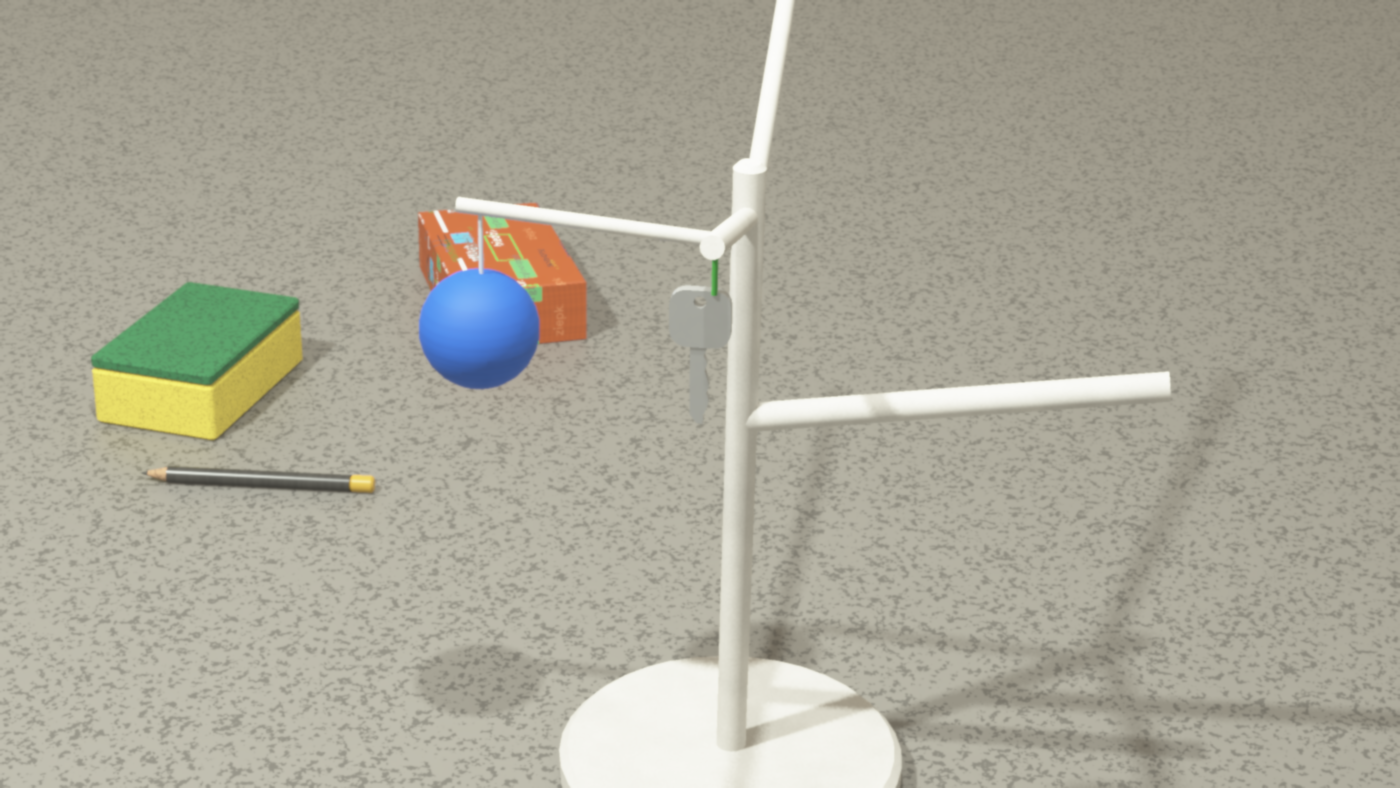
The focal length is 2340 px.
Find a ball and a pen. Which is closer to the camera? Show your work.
Ball: pixel (479, 328), depth ≈ 80.6 cm
Pen: pixel (264, 479), depth ≈ 108.9 cm
Comparison: 80.6 < 108.9
Answer: ball
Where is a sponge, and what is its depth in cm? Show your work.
Position in the image: (197, 360)
Edge pixels: (104, 347), (286, 373)
Size in pixels = √((286 - 104)² + (373 - 347)²) = 184 px
Actual size ≈ 9.4 cm
Distance from the camera = focal length × actual size / size in pixels = 2340 × 9.4 / 184 = 119.5 cm
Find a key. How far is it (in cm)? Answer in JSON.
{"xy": [699, 335], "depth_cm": 72.2}
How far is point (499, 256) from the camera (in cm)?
126.5
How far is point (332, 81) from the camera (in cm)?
163.5
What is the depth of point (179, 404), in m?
1.13
